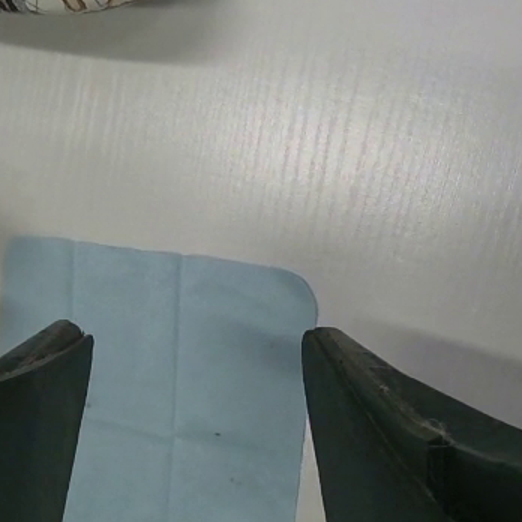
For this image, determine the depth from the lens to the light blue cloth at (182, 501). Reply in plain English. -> It's 8.8 inches away.
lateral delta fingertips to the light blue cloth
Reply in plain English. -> From here, 0.2 inches to the left.
